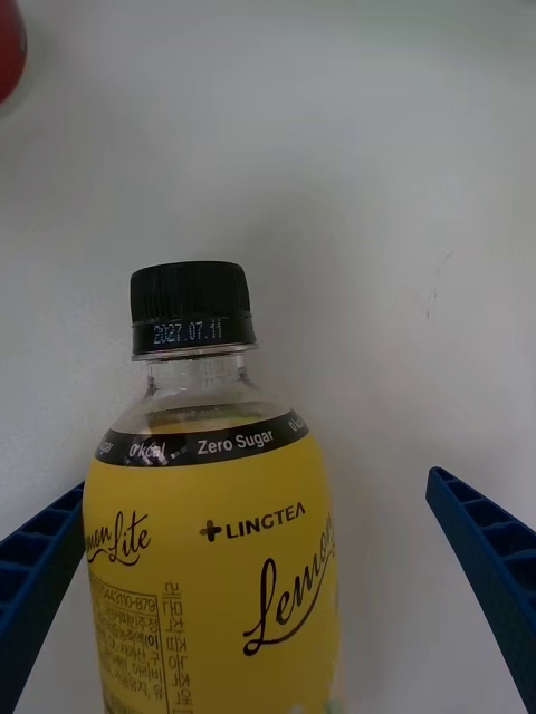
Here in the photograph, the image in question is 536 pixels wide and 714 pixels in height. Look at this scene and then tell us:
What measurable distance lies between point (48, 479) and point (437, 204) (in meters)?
0.17

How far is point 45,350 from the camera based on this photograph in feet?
0.45

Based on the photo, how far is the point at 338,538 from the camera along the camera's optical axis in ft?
0.52

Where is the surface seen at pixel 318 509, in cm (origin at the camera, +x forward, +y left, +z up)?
(10.1, -1.2, -3.5)

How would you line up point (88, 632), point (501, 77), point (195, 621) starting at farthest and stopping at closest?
point (501, 77) → point (88, 632) → point (195, 621)

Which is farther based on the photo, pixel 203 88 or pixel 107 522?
pixel 203 88

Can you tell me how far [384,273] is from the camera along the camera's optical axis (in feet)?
0.53

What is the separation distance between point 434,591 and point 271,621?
10.8 cm

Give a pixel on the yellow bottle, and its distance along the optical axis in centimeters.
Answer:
[212,558], 8.6 centimeters

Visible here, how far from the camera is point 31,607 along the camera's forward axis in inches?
3.74

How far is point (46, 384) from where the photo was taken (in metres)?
0.14

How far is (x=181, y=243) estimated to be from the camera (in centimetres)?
14.6

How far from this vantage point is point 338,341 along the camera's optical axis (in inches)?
6.21

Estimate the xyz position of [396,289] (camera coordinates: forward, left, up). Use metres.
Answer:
(0.162, -0.048, 0.025)

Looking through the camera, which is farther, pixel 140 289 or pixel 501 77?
pixel 501 77

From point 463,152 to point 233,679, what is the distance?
0.18 meters

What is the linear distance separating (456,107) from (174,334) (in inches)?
5.70

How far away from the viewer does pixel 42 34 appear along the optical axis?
0.446ft
